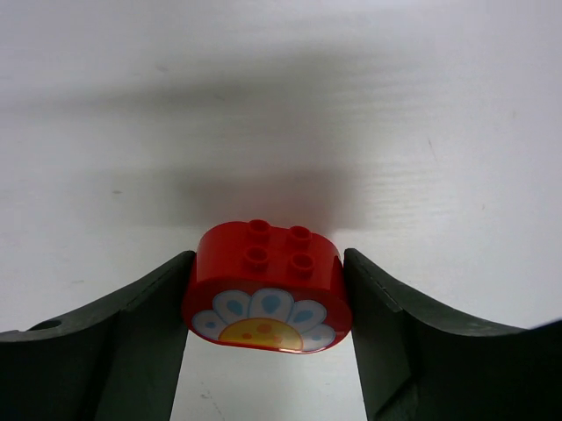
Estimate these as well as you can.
nearest to cam (the spot at pixel column 236, row 39|the spot at pixel column 89, row 200): the spot at pixel column 236, row 39
sensor-to-spot at pixel column 116, row 200 distance: 0.168 meters
the spot at pixel column 61, row 321 range from camera: 0.077 meters
lens-to-spot at pixel column 391, row 296 distance: 0.092 meters
nearer the camera, the spot at pixel column 490, row 319 or the spot at pixel column 306, row 167: the spot at pixel column 306, row 167
the spot at pixel column 306, row 167 ↔ the spot at pixel column 490, row 319 distance: 0.136 meters
the spot at pixel column 89, row 200 / the spot at pixel column 116, row 200 distance: 0.014 meters
